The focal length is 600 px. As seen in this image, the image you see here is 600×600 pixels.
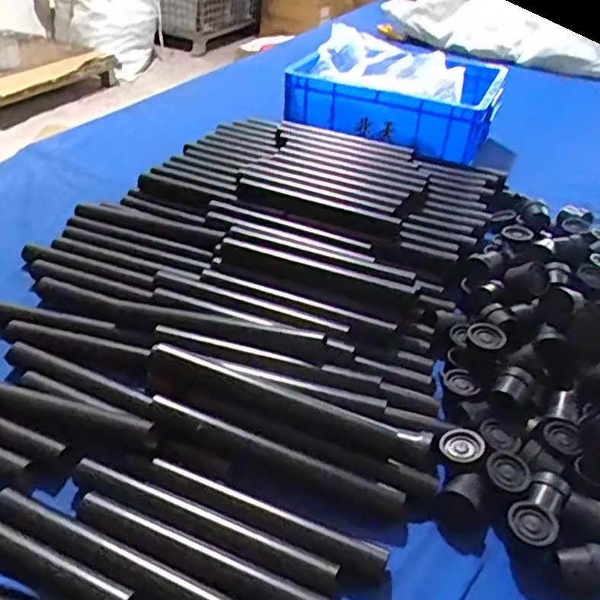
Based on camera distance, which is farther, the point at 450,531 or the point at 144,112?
the point at 144,112

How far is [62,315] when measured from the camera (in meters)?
0.611

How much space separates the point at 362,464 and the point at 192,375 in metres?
0.168

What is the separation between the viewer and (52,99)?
245.1 centimetres

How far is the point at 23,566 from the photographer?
1.379ft

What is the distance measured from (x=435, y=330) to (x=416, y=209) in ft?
0.713

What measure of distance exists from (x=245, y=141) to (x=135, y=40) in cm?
206.5

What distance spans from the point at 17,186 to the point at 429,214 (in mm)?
578

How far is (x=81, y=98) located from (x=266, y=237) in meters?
2.268

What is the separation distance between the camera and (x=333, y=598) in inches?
16.42

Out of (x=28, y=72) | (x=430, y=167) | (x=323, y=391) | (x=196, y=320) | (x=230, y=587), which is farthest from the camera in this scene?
(x=28, y=72)

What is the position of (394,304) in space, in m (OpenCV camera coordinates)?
(0.098, 0.004, 0.625)

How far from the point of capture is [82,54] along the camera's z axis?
2582 millimetres

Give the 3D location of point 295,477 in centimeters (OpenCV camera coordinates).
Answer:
(-0.3, 14.1, 47.7)

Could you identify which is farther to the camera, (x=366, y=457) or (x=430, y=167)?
(x=430, y=167)

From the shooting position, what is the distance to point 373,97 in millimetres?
892

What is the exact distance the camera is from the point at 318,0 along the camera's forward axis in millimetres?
2547

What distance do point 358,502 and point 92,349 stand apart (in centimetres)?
29.1

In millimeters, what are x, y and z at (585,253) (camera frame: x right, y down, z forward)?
(322, -52, 678)

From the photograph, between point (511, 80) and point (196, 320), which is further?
point (511, 80)

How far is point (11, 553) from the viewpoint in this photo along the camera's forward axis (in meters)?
0.426

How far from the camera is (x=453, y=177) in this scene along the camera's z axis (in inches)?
32.73

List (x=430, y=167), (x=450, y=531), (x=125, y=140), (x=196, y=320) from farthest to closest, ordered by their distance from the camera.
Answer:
(x=125, y=140), (x=430, y=167), (x=196, y=320), (x=450, y=531)
